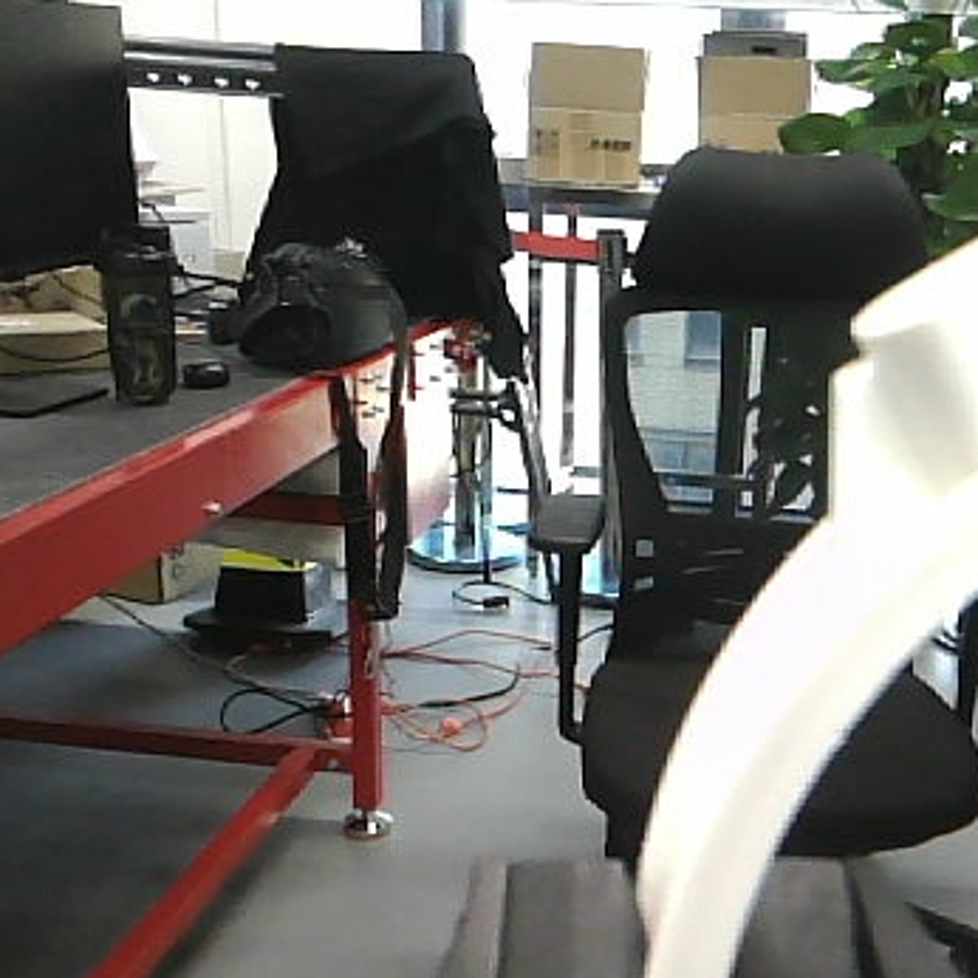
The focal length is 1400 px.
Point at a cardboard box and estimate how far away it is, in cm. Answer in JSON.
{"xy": [753, 94], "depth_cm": 310.9}
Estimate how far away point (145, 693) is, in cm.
273.6
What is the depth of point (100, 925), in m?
2.017
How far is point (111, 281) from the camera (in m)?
1.667
